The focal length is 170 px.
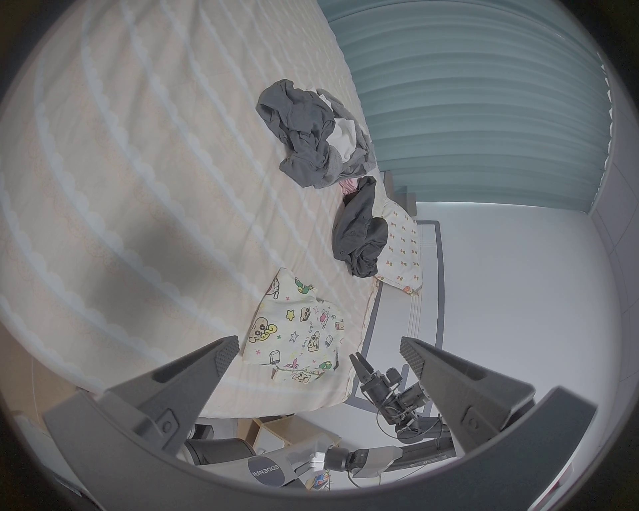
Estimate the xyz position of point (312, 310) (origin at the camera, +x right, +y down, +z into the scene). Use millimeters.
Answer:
(-16, 124, 378)

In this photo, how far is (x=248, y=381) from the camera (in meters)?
0.266

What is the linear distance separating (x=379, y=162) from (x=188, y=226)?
165.3 cm

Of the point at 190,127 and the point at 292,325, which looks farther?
the point at 292,325

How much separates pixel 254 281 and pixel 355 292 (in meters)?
0.548

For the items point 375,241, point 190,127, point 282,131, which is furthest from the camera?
point 375,241

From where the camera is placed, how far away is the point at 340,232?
0.526 m

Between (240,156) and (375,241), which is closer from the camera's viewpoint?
(240,156)

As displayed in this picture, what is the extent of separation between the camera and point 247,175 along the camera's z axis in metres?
0.258

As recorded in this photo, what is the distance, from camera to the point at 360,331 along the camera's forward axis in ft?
2.795

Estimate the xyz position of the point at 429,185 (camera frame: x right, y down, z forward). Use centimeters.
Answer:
(106.5, -67.7, 143.1)

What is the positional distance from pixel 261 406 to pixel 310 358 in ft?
0.510

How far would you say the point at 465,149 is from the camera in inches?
37.84

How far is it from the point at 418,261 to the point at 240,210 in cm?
117.1

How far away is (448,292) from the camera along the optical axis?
3.165ft

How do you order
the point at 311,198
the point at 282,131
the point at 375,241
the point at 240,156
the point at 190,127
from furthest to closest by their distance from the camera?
the point at 375,241, the point at 311,198, the point at 282,131, the point at 240,156, the point at 190,127

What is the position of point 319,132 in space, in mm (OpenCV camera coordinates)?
(0, -259, 317)

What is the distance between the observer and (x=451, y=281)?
39.20 inches

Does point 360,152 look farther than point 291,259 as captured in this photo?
Yes

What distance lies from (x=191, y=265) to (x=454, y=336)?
1.224 m

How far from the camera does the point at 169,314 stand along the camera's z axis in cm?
16.4

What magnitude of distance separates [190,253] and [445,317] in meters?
1.229

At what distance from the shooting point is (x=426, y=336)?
0.868m
